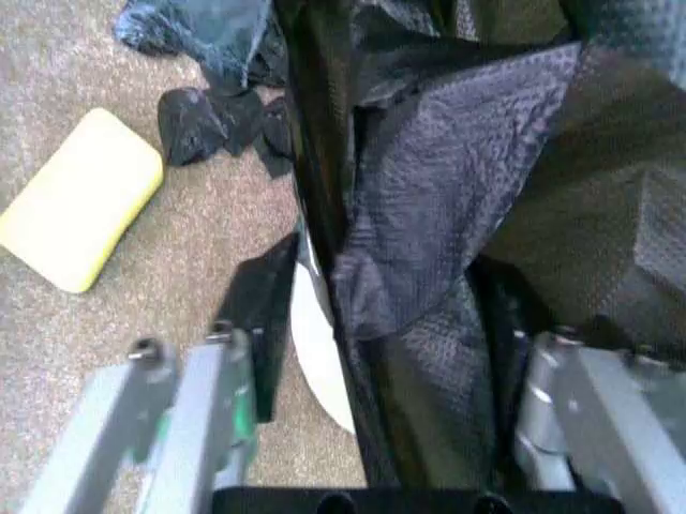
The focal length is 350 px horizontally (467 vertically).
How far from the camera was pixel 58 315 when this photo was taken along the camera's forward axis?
10.93 inches

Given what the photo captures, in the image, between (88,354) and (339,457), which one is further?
(339,457)

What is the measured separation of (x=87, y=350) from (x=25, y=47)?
0.215 meters

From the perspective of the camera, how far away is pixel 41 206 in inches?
10.42

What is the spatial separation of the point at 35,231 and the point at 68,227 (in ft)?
0.067

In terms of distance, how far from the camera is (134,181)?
0.956ft

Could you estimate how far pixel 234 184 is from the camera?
1.141 feet

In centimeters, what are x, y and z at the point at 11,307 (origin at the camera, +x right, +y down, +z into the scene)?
(-26.2, 2.8, 26.8)

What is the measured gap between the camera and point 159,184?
31.1 cm

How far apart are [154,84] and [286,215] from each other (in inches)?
6.37

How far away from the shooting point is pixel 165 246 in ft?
1.034

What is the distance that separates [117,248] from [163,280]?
0.043m

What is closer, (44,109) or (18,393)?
(18,393)

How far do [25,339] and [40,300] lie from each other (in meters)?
0.024

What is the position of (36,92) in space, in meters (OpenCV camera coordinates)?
(-0.272, -0.112, 0.302)

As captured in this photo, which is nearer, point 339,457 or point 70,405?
point 70,405

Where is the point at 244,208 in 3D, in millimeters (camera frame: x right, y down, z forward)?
(-98, -39, 347)

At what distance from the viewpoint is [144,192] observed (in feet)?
0.972

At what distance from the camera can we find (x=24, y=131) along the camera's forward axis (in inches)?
11.56

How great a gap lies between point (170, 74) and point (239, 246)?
15.0 centimetres

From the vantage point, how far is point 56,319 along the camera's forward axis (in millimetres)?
277
